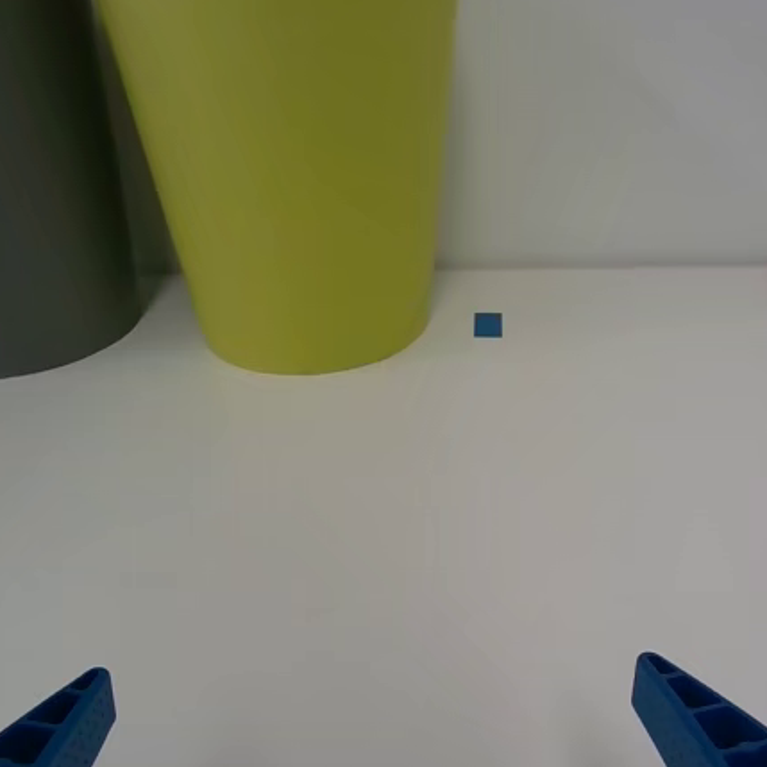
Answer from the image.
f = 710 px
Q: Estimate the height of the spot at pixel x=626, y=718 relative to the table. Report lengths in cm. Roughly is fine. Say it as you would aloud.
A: zero centimetres
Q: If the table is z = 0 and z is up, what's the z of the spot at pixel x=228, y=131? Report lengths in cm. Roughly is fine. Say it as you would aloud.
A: fourteen centimetres
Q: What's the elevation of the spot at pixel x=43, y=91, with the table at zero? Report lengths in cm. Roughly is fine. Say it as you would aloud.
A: sixteen centimetres
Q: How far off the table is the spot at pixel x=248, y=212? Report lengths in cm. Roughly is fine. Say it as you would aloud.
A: ten centimetres
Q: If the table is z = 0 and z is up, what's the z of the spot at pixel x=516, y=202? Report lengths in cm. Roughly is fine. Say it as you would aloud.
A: five centimetres
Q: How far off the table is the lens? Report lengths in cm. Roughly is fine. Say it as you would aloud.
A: twenty-one centimetres
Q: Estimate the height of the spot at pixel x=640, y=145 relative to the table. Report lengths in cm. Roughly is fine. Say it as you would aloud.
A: nine centimetres
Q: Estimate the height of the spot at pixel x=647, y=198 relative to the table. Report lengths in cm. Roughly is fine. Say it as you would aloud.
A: five centimetres
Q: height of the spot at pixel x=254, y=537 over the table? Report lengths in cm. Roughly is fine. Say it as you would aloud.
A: zero centimetres
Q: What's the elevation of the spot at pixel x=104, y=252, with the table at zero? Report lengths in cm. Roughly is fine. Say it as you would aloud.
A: six centimetres
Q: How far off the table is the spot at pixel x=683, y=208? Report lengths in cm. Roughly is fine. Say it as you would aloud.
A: five centimetres
